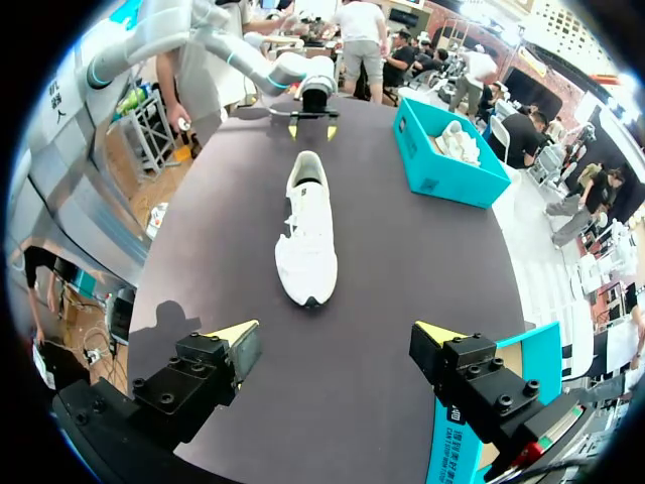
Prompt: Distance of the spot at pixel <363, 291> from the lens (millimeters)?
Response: 391 mm

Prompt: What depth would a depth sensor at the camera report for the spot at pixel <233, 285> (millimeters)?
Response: 360 mm

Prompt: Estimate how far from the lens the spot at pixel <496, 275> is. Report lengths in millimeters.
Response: 450 mm

